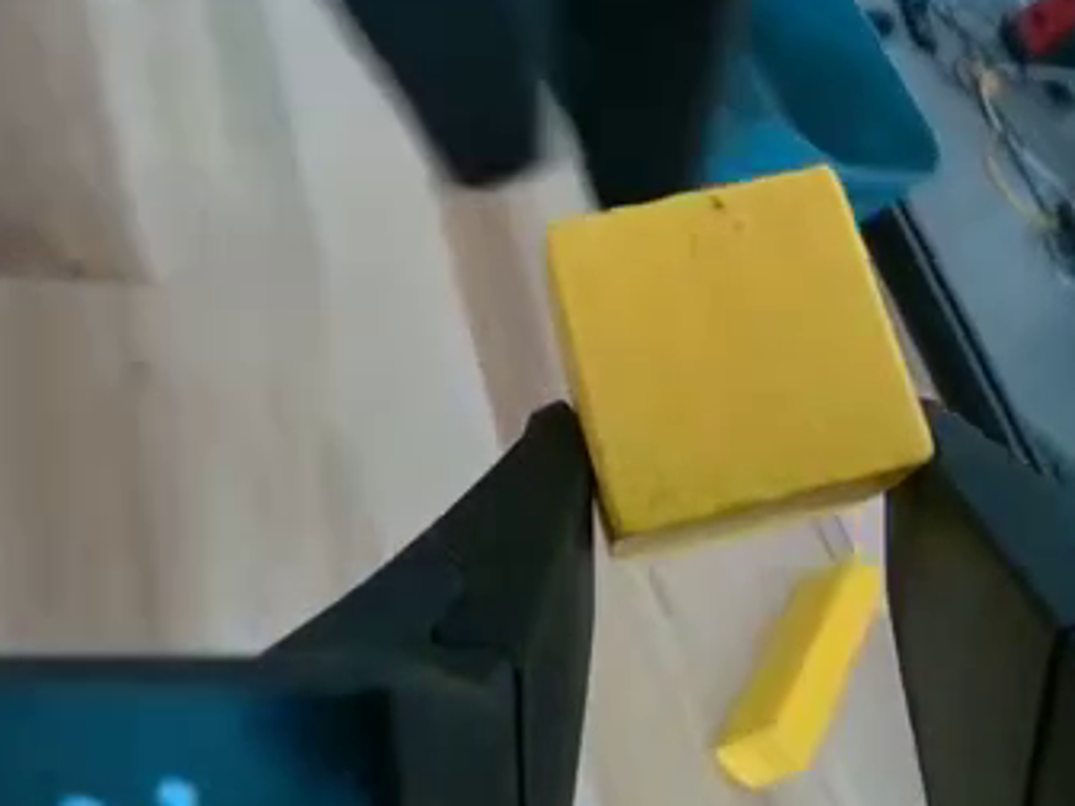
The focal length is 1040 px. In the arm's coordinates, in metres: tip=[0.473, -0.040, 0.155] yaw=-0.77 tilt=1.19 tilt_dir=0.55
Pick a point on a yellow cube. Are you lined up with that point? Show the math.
Yellow cube: pixel (734, 347)
Spot straight below the gripper: (713, 451)
Gap right in the image ~ -0.010 m (as if seen from straight overhead; perspective puts the point's pixel right of the landing spot)
Gap up in the image ~ -0.001 m
Image right, in the arm's axes = (cos(yaw), sin(yaw)) = (cos(-0.77), sin(-0.77)) = (0.718, -0.696)
Image up, in the arm's axes = (-sin(yaw), cos(yaw)) = (0.696, 0.718)
Move = gap right * image right + gap up * image up = -0.010 * (0.718, -0.696) + (-0.001) * (0.696, 0.718) = (-0.008, 0.006) m
Goal = tip + move = (0.473, -0.040) + (-0.008, 0.006) = (0.465, -0.034) m
Distance to move = sqrt((-0.008)**2 + 0.006**2) = 0.010 m
Lined up (within 0.02 m)? 0.010 < 0.02, so yes
